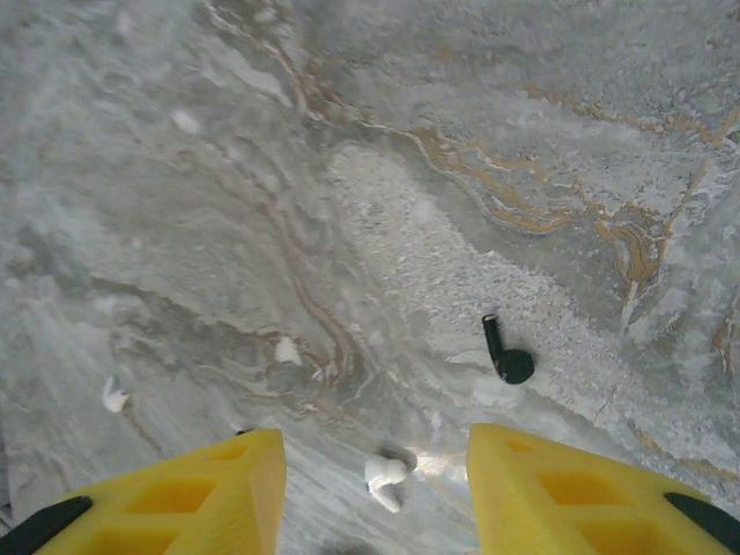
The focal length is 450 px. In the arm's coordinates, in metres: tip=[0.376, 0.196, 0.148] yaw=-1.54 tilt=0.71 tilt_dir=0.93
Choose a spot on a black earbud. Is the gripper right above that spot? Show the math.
Black earbud: pixel (505, 356)
Going straight down, the gripper lands at: (539, 347)
Error right in the image ≈ -0.013 m
Error up in the image ≈ -0.005 m
Image right, in the arm's axes = (cos(yaw), sin(yaw)) = (cos(-1.54), sin(-1.54)) = (0.031, -1.000)
Image up, in the arm's axes = (-sin(yaw), cos(yaw)) = (1.000, 0.031)
Move = error right × image right + error up × image up = -0.013 × (0.031, -1.000) + (-0.005) × (1.000, 0.031) = (-0.005, 0.013) m
Target = tip + move = (0.376, 0.196) + (-0.005, 0.013) = (0.371, 0.209) m
Distance to move = √((-0.005)² + 0.013²) = 0.014 m
Lined up (within 0.02 m)? 0.014 < 0.02, so yes
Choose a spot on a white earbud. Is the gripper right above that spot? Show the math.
White earbud: pixel (385, 478)
Going straight down, the gripper lands at: (539, 347)
Error right in the image ≈ -0.076 m
Error up in the image ≈ -0.076 m
Image right, in the arm's axes = (cos(yaw), sin(yaw)) = (cos(-1.54), sin(-1.54)) = (0.031, -1.000)
Image up, in the arm's axes = (-sin(yaw), cos(yaw)) = (1.000, 0.031)
Move = error right × image right + error up × image up = -0.076 × (0.031, -1.000) + (-0.076) × (1.000, 0.031) = (-0.078, 0.074) m
Target = tip + move = (0.376, 0.196) + (-0.078, 0.074) = (0.298, 0.270) m
Distance to move = √((-0.078)² + 0.074²) = 0.108 m
Lined up (within 0.02 m)? 0.108 ≥ 0.02, so no
